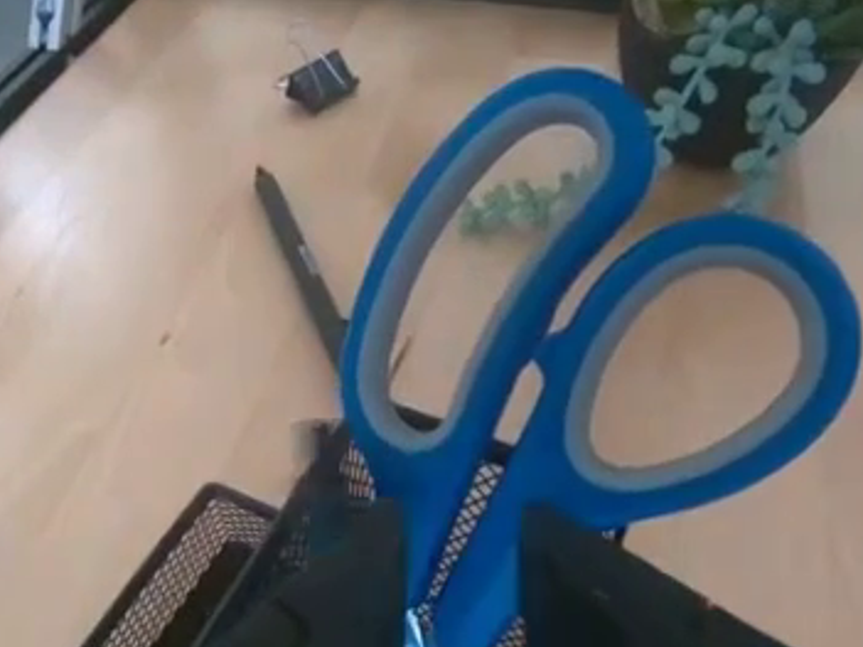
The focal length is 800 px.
1. First claim: the black pen seen at (325, 316) is closer to the camera than the blue scissors seen at (424, 463). Second claim: the blue scissors seen at (424, 463) is closer to the camera than the black pen seen at (325, 316). Which should be rejected, the second claim or the first claim?
The first claim.
2. First claim: the black pen seen at (325, 316) is closer to the camera than the blue scissors seen at (424, 463). Second claim: the blue scissors seen at (424, 463) is closer to the camera than the black pen seen at (325, 316). Which should be rejected, the first claim or the second claim?
The first claim.
